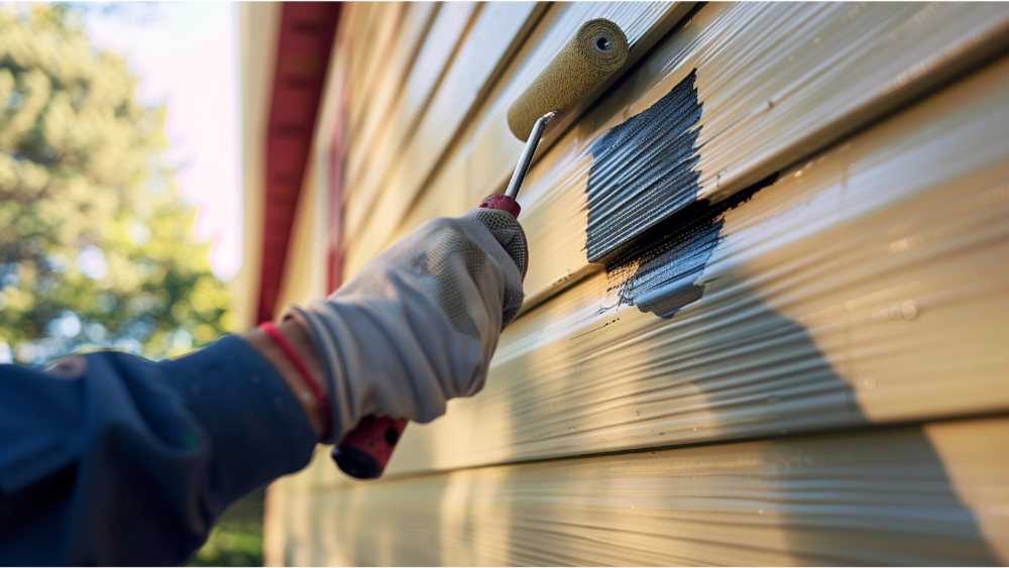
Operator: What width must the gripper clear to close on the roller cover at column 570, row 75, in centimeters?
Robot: about 3 cm
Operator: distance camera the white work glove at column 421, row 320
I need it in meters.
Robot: about 0.47 m
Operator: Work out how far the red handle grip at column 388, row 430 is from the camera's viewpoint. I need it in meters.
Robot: about 0.48 m
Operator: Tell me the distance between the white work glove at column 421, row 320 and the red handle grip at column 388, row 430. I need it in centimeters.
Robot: about 6 cm
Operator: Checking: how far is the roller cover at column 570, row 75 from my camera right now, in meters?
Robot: about 0.59 m
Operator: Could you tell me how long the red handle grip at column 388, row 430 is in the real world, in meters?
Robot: about 0.17 m
